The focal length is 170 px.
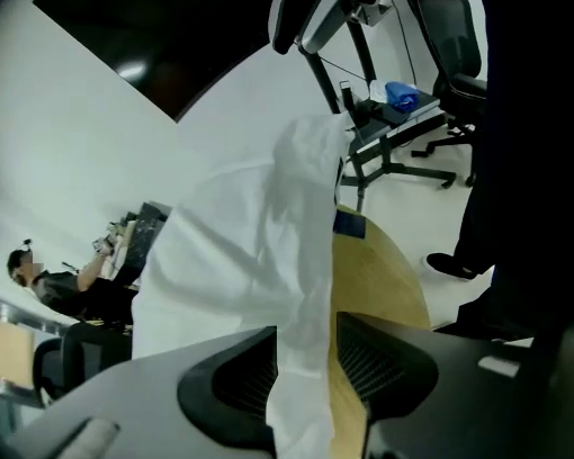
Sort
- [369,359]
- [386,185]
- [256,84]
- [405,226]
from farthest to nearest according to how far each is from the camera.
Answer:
[386,185], [405,226], [256,84], [369,359]

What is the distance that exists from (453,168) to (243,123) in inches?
53.05

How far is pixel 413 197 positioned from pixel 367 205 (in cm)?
29.7

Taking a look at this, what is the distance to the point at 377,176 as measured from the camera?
3.241ft

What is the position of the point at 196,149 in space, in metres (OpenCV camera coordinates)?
(-0.539, -0.473, 0.908)

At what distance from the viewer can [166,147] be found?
0.847 m

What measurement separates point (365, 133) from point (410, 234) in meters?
0.630

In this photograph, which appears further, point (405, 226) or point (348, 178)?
point (348, 178)

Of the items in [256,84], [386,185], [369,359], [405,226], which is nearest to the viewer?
[369,359]

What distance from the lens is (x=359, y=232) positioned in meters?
0.214

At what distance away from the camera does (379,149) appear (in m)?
1.086

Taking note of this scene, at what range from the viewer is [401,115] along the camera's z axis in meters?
0.458

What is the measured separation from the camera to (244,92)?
28.53 inches

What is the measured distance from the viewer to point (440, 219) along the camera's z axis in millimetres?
740

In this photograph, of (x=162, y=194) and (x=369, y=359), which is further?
(x=162, y=194)

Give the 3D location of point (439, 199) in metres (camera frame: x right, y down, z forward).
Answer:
(0.900, -0.188, 0.780)

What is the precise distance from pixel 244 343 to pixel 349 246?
201mm

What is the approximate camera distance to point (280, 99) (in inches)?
30.70

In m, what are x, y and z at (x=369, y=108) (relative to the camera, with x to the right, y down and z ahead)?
(0.305, -0.470, 0.530)

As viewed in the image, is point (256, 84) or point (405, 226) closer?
point (256, 84)

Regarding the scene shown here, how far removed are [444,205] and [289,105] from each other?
104.8 centimetres

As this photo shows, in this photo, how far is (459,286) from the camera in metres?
0.558

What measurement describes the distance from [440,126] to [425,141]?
0.814 ft
